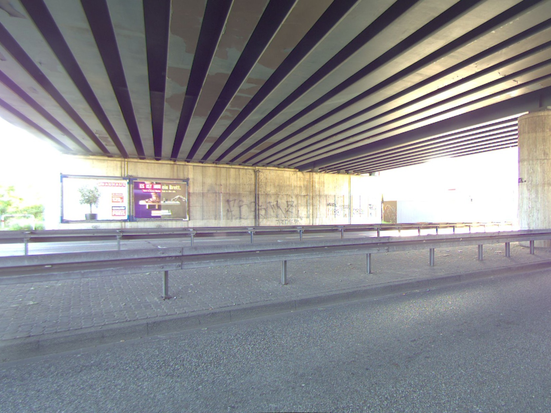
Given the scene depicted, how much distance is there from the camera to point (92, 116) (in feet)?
47.3

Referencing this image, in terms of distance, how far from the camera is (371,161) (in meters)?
29.3

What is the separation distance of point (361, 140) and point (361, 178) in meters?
14.2

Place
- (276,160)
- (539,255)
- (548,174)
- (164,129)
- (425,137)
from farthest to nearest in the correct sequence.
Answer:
(276,160) > (425,137) > (164,129) > (548,174) > (539,255)

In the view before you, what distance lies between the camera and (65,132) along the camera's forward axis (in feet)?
64.2

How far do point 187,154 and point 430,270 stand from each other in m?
21.9

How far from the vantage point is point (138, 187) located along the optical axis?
77.9 ft

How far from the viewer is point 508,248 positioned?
34.3 ft

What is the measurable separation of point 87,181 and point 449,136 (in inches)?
876

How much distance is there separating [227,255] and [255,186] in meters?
22.7

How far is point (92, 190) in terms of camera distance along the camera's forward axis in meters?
22.5

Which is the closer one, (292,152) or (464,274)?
(464,274)

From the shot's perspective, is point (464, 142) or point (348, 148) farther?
point (348, 148)

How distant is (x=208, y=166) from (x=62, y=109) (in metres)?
12.7

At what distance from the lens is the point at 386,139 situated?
68.9ft

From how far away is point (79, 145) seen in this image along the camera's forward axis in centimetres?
2291

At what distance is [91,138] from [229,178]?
374 inches

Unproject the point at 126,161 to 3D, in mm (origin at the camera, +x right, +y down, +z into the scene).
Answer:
(-9970, -2865, 23443)

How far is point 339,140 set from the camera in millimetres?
19134

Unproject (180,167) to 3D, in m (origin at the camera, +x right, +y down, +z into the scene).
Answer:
(-6.83, -2.72, 25.06)

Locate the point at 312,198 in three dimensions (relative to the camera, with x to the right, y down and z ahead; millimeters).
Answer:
(3336, -694, 30270)

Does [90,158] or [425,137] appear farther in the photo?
[90,158]

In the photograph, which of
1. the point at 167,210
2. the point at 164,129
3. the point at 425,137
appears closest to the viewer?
the point at 164,129
